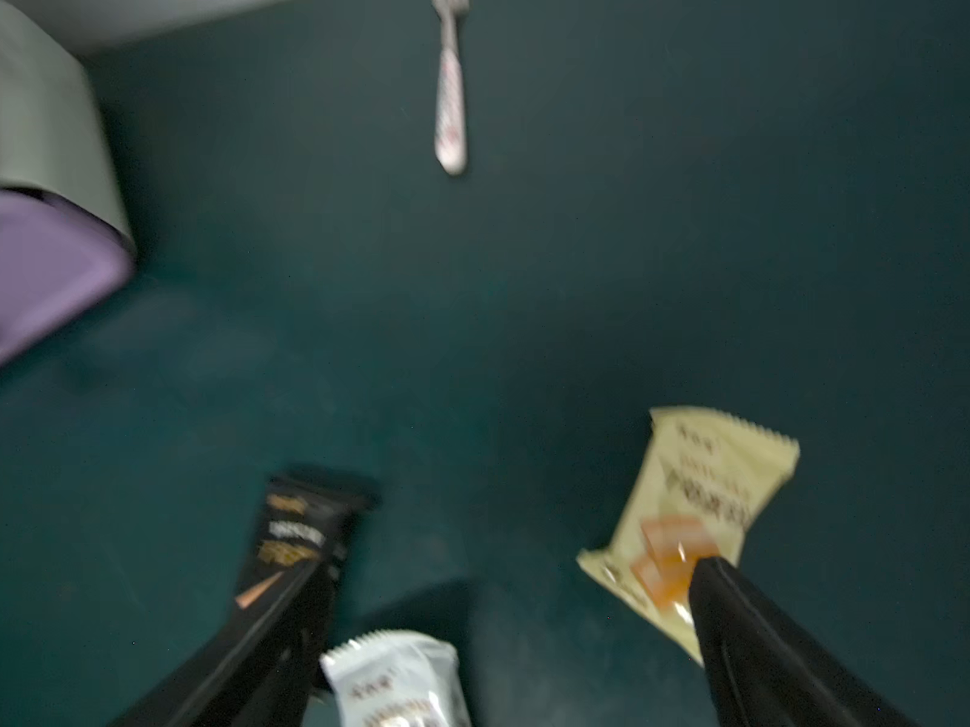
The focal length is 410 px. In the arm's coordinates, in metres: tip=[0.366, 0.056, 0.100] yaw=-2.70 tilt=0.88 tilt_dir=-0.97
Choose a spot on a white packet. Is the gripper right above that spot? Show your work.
White packet: at (390, 673)
Going straight down, the gripper lands at: (534, 570)
Offset right in the image ~ -0.056 m
Offset up in the image ~ -0.035 m
Image right, in the arm's axes = (cos(yaw), sin(yaw)) = (cos(-2.70), sin(-2.70)) = (-0.904, -0.427)
Image up, in the arm's axes = (-sin(yaw), cos(yaw)) = (0.427, -0.904)
Move = offset right * image right + offset up * image up = -0.056 * (-0.904, -0.427) + (-0.035) * (0.427, -0.904) = (0.036, 0.056) m
Goal = tip + move = (0.366, 0.056) + (0.036, 0.056) = (0.402, 0.112) m
Length of the move = sqrt(0.036**2 + 0.056**2) = 0.067 m
Lined up (within 0.02 m)? 0.067 >= 0.02, so no
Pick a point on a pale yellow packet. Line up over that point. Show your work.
Pale yellow packet: at (706, 478)
Going straight down, the gripper lands at: (534, 570)
Offset right in the image ~ 0.074 m
Offset up in the image ~ 0.034 m
Image right, in the arm's axes = (cos(yaw), sin(yaw)) = (cos(-2.70), sin(-2.70)) = (-0.904, -0.427)
Image up, in the arm's axes = (-sin(yaw), cos(yaw)) = (0.427, -0.904)
Move = offset right * image right + offset up * image up = 0.074 * (-0.904, -0.427) + 0.034 * (0.427, -0.904) = (-0.052, -0.062) m
Goal = tip + move = (0.366, 0.056) + (-0.052, -0.062) = (0.314, -0.006) m
Length of the move = sqrt((-0.052)**2 + (-0.062)**2) = 0.081 m
Lined up before moving (within 0.02 m)? 0.081 >= 0.02, so no
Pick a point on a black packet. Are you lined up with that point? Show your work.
Black packet: at (296, 535)
Going straight down, the gripper lands at: (534, 570)
Offset right in the image ~ -0.106 m
Offset up in the image ~ 0.012 m
Image right, in the arm's axes = (cos(yaw), sin(yaw)) = (cos(-2.70), sin(-2.70)) = (-0.904, -0.427)
Image up, in the arm's axes = (-sin(yaw), cos(yaw)) = (0.427, -0.904)
Move = offset right * image right + offset up * image up = -0.106 * (-0.904, -0.427) + 0.012 * (0.427, -0.904) = (0.101, 0.034) m
Goal = tip + move = (0.366, 0.056) + (0.101, 0.034) = (0.467, 0.090) m
Length of the move = sqrt(0.101**2 + 0.034**2) = 0.107 m
Lined up (within 0.02 m)? 0.107 >= 0.02, so no
